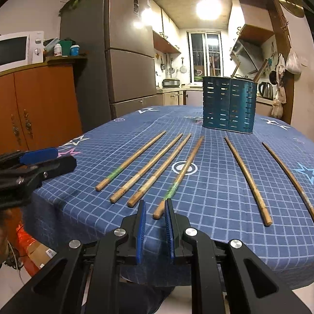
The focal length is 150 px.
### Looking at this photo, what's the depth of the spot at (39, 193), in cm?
approx. 16 centimetres

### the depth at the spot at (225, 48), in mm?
approx. 2412 millimetres

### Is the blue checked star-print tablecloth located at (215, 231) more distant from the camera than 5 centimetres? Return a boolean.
true

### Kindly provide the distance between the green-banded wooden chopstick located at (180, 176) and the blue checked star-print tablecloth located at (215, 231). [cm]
approx. 8 centimetres

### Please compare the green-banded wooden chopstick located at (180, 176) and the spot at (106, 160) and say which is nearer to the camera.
the green-banded wooden chopstick located at (180, 176)

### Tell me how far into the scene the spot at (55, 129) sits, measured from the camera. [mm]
approx. 704 millimetres

